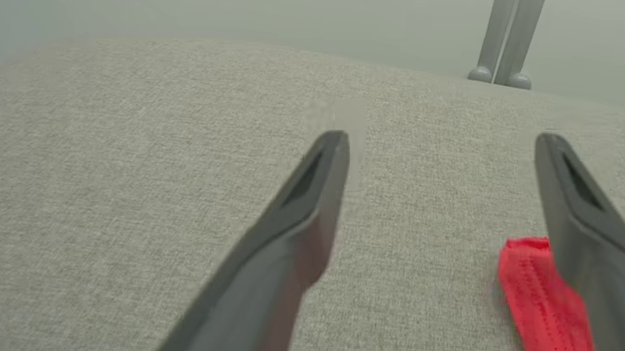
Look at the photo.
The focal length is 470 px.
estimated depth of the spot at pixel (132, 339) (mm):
210
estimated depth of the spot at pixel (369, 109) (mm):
342
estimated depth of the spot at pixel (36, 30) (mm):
819
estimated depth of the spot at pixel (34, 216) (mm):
261
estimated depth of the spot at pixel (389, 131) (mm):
319
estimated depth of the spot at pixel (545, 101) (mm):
380
